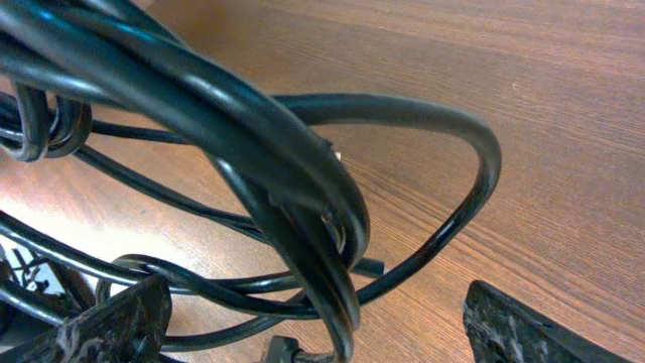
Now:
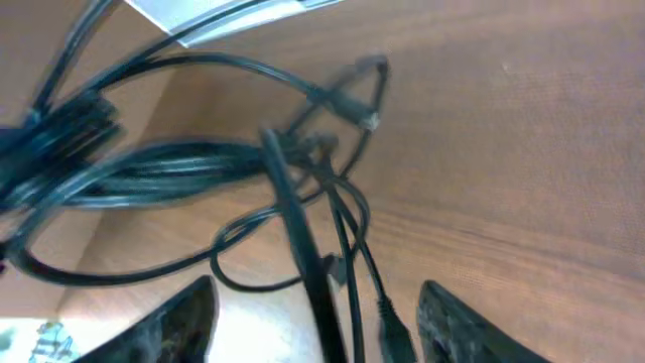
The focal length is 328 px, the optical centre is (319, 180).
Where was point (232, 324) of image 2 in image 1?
[178, 241]
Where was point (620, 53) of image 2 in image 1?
[608, 106]
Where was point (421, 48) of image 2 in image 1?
[444, 43]
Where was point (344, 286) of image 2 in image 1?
hidden
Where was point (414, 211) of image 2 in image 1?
[394, 184]
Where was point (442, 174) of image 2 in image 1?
[429, 160]
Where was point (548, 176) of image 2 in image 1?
[520, 188]
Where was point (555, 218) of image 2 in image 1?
[515, 224]
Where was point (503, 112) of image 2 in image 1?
[499, 123]
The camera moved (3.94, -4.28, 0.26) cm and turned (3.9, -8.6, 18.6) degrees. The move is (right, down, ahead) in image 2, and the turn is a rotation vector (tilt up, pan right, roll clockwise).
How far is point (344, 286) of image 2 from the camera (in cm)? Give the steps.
Match in image 1: hidden, so can't triangulate
Estimated depth: about 38.7 cm
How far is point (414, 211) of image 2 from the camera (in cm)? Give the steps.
Match in image 1: (394, 184)
Lens distortion: small
Corrected for the turn = (394, 184) rotated by (-3.9, 8.6, -18.6) degrees = (448, 173)
Disparity in y = 173 - 211 = -38 px
Pixels from centre = 173 - 180 = -7 px
Depth = (focal length * move down - pixels from centre * move ahead) / disparity = (328 * (-4.28) - (-7) * 0.26) / (-38) = (-1403.84 - (-1.82)) / (-38) = -1402.02 / (-38) = 36.9 cm
